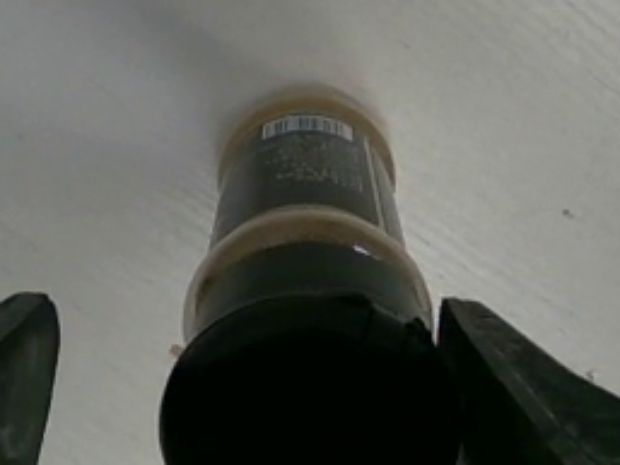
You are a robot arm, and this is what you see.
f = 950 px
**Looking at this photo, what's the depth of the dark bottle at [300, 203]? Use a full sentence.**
The estimated depth of the dark bottle at [300, 203] from the camera is 16.0 centimetres.

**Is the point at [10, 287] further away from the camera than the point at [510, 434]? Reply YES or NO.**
YES.

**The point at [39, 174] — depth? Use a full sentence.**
Judging by eye, the point at [39, 174] is 22.1 centimetres from the camera.

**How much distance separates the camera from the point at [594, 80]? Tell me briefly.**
The camera depth at the point at [594, 80] is 21.7 centimetres.

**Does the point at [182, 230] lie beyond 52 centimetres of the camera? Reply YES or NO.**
NO.

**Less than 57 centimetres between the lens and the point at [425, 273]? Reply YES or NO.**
YES.

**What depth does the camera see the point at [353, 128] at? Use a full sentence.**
From the viewpoint of this photo, the point at [353, 128] is 21.1 centimetres away.

